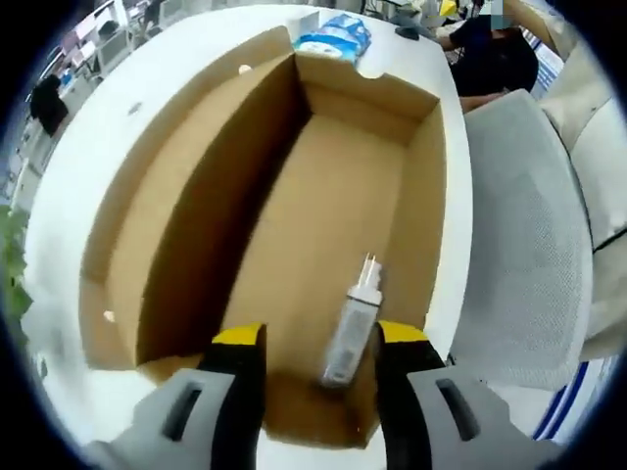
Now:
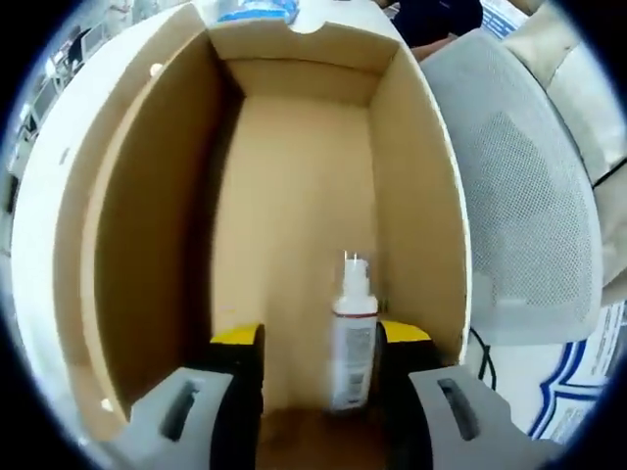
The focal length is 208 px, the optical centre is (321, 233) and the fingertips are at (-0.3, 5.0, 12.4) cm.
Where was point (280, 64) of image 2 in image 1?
[344, 96]
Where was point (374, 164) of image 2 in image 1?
[399, 198]
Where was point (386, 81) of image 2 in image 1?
[422, 129]
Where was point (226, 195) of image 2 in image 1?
[272, 200]
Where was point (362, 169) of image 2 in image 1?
[389, 200]
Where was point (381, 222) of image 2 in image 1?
[393, 242]
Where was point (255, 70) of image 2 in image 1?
[324, 95]
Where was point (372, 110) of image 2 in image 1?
[408, 150]
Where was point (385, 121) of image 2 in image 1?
[414, 163]
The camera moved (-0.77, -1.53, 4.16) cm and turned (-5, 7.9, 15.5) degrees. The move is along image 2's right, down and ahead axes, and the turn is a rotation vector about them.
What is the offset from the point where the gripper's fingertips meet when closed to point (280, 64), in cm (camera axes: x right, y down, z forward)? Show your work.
Match in image 1: (344, 96)
Lens distortion: too large to triangulate
Depth by eye ~ 13.0 cm
Right of the camera ~ -3.4 cm
Down from the camera ~ -14.4 cm
From the fingertips = (right, down, depth) - fingertips = (-3.4, -14.4, 13.0) - (-0.3, 5.0, 12.4) = (-3.1, -19.4, 0.6) cm
Between the fingers? no
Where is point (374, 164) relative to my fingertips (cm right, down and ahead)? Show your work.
Match in image 1: (399, 198)
Lens distortion: too large to triangulate
Depth by eye ~ 16.8 cm
Right of the camera ~ 4.6 cm
Down from the camera ~ -6.0 cm
From the fingertips = (right, down, depth) - fingertips = (4.6, -6.0, 16.8) - (-0.3, 5.0, 12.4) = (4.9, -11.0, 4.4) cm
Between the fingers? no
